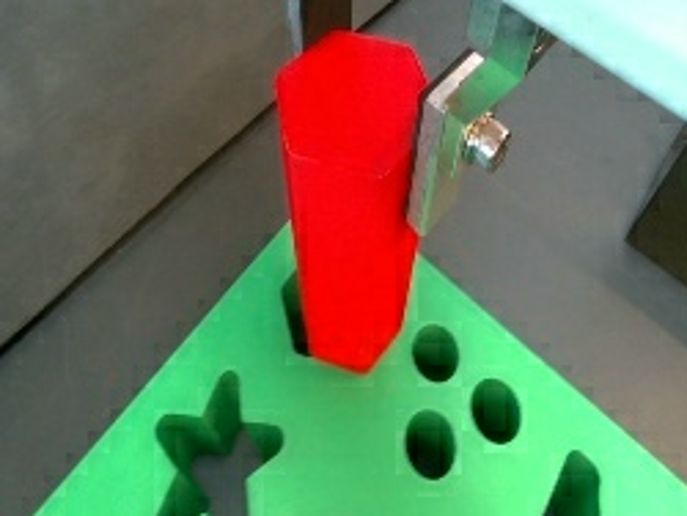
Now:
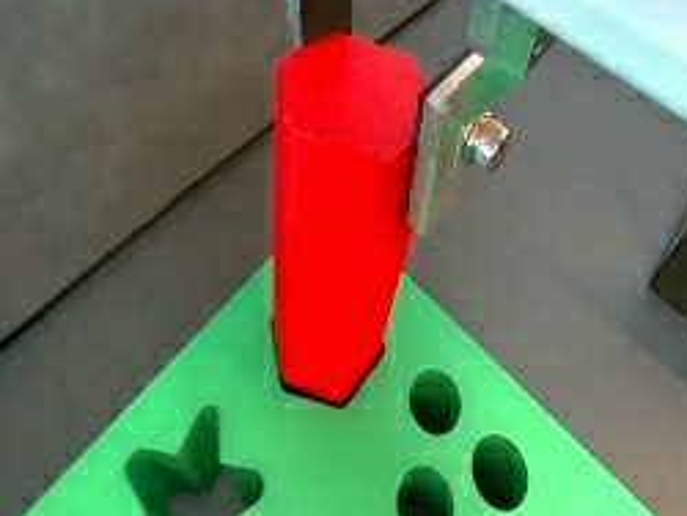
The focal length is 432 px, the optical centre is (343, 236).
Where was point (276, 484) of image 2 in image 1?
[294, 436]
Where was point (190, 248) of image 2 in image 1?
[196, 232]
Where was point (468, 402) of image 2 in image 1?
[467, 352]
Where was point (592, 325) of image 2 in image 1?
[575, 279]
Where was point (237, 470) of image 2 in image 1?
[258, 426]
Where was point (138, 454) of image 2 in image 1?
[166, 418]
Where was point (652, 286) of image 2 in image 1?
[629, 240]
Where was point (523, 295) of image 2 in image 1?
[511, 256]
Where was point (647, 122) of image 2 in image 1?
[622, 88]
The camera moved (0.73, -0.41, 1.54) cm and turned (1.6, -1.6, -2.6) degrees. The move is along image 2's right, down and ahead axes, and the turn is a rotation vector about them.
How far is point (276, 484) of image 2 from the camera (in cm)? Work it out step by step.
Match in image 1: (294, 436)
Lens distortion: small, but non-square pixels can throw off triangulation
Depth ~ 16.7 cm
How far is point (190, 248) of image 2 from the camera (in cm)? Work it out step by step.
Match in image 1: (196, 232)
Lens distortion: small
With the camera's turn undone = (196, 232) rotated by (-1.6, 1.6, 2.6) degrees = (209, 238)
Parallax in x = 209 - 190 = 19 px
Pixels from centre = 209 - 343 = -134 px
Depth = (focal length * move right - pixels from centre * move ahead) / parallax = (432 * 0.73 - (-134) * 1.54) / 19 = (315.36 - (-206.36)) / 19 = 521.72 / 19 = 27.5 cm
